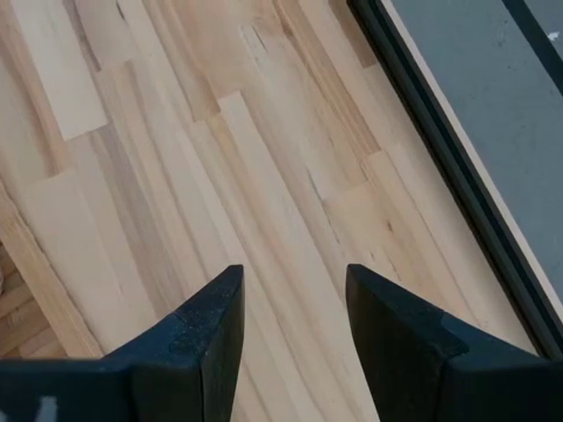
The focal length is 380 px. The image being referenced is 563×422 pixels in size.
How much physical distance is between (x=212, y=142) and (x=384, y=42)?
187 mm

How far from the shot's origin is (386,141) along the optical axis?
357 millimetres

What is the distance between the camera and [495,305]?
0.337 m

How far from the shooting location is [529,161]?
135.2 centimetres

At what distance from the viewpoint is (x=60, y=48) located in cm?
34.6

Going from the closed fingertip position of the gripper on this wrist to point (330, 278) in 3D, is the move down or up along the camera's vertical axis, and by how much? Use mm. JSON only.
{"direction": "down", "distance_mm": 39}

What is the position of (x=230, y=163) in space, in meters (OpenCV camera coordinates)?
(-0.046, -0.042, 0.340)

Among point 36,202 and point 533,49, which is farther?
point 533,49

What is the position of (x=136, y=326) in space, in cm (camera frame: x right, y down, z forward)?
(-12.0, 9.5, 30.7)

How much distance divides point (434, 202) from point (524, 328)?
0.132 metres

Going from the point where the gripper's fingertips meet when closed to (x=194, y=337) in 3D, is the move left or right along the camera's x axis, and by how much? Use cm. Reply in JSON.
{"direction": "left", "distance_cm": 2.0}

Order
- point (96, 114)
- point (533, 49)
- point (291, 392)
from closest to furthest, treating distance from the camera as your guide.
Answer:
point (291, 392)
point (96, 114)
point (533, 49)

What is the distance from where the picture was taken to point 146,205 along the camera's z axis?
12.84 inches

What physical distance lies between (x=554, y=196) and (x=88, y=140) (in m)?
1.497

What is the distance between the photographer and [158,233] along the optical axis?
1.058 feet

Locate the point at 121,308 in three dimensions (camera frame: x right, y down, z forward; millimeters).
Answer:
(-133, 81, 308)

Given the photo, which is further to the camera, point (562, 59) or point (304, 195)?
point (562, 59)

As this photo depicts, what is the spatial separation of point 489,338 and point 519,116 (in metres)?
1.580

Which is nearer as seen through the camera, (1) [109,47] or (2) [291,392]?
(2) [291,392]

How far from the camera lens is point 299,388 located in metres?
0.310

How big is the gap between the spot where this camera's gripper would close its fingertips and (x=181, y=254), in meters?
0.231

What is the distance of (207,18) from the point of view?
364 mm

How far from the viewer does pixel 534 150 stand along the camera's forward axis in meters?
1.361

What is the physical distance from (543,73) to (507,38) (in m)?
0.183

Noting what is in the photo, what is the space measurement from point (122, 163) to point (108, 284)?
0.106m

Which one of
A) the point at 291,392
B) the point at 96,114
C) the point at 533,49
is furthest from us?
the point at 533,49

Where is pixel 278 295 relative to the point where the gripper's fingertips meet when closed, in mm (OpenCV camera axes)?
(-8, 53, 212)
